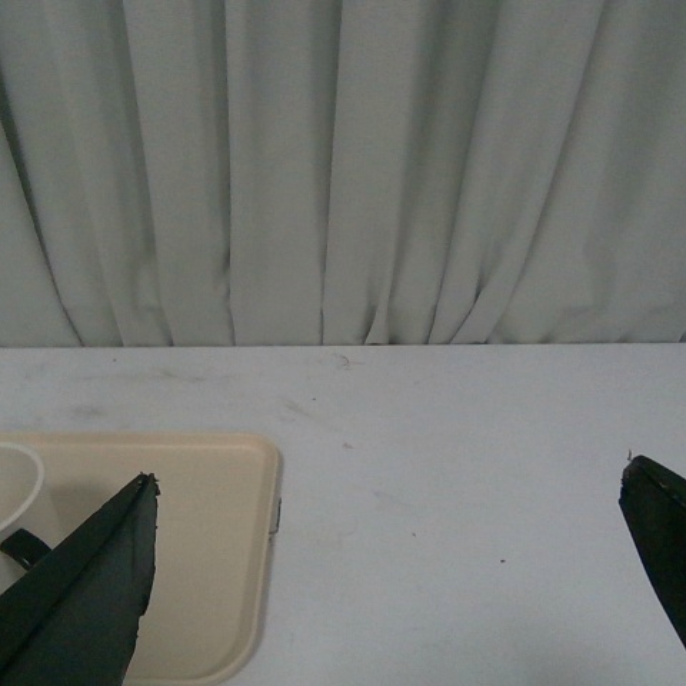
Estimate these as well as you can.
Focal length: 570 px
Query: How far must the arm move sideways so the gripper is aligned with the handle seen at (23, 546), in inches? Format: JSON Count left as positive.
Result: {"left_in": 6.4}
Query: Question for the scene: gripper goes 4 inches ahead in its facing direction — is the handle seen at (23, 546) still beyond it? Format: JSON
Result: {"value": true}
